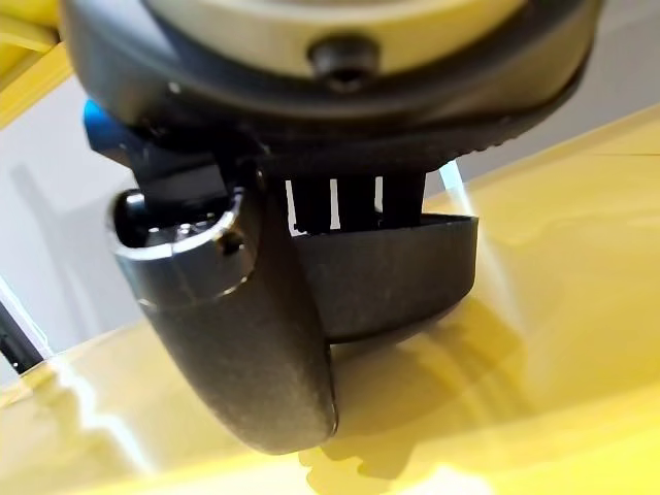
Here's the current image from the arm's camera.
Input: Would you say the spot at pixel <212, 284> lies more than 4.8 inches from where the camera is?
Output: no
Input: Would you say the spot at pixel <129, 449> lies more than 15 inches from where the camera is?
Output: no
Input: Would you say the spot at pixel <333, 177> lies more than 2 inches from where the camera is?
Output: yes
Input: Would you say the spot at pixel <164, 56> lies more than 2.7 inches from where the camera is?
Output: no
Input: Would you say the spot at pixel <371, 169> lies more than 1.2 inches from where the camera is?
Output: yes
Input: Would you say the spot at pixel <613, 414> lies more than 1.3 inches from where the camera is?
Output: yes
Input: Tell me the distance from the viewpoint to the spot at pixel <175, 38>.
Output: around 1.6 inches
Input: what's the real distance the spot at pixel <333, 177> to the spot at pixel <212, 284>
Output: around 1.7 inches
